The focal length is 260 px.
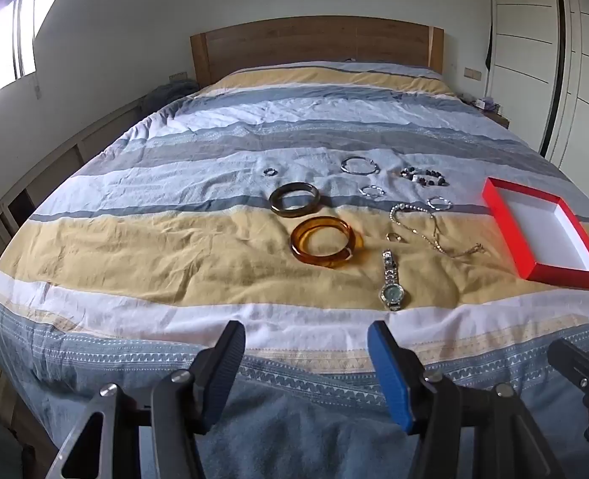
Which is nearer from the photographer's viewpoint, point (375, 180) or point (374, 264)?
point (374, 264)

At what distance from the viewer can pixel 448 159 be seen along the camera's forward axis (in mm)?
476

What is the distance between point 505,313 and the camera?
200 millimetres

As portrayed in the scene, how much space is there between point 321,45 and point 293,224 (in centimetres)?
177.5

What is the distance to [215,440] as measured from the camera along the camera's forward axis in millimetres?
124

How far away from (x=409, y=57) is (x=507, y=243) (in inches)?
72.57

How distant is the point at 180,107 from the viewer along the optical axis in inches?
45.88

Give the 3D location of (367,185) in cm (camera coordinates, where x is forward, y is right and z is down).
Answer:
(41.3, 11.9, -9.1)

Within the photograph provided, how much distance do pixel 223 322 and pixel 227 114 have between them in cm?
84.7

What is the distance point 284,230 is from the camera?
0.33 metres

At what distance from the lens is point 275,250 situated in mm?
308

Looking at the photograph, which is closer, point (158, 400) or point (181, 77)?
point (158, 400)

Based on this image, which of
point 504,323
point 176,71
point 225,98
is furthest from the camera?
point 176,71

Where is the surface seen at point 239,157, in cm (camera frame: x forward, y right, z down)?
(52.2, -11.6, -17.4)

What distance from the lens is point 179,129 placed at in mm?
801

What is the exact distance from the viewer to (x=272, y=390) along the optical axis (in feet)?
0.54

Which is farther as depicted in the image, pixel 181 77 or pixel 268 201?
pixel 181 77

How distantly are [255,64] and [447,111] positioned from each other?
137.6 cm

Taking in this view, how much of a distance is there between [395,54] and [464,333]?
197.4 centimetres

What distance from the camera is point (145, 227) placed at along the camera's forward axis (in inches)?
14.50

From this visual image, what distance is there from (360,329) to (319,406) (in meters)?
0.08

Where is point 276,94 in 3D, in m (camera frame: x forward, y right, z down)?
(1.061, -0.087, -0.663)

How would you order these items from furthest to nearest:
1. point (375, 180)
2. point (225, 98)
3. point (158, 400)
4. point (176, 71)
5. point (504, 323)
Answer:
point (176, 71)
point (225, 98)
point (375, 180)
point (504, 323)
point (158, 400)
